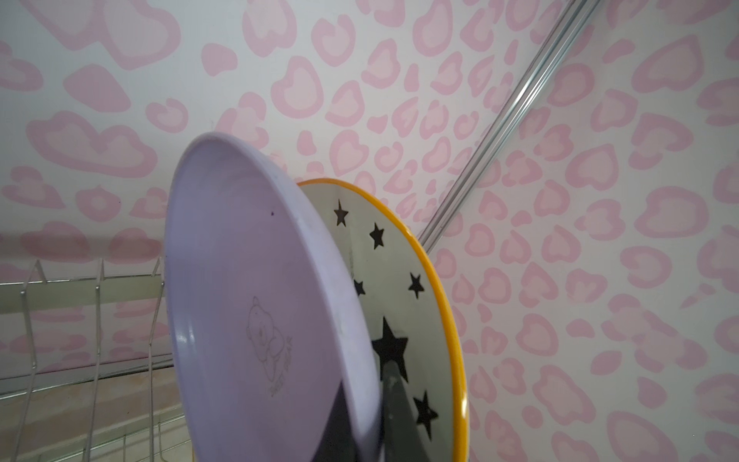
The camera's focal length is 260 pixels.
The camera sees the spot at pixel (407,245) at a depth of 0.118 m.
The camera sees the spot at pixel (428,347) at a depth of 0.106 m.
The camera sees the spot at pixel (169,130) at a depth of 0.315 m.
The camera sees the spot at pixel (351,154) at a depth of 0.447 m.
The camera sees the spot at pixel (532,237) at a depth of 0.504 m.
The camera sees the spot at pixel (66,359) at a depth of 0.417 m.
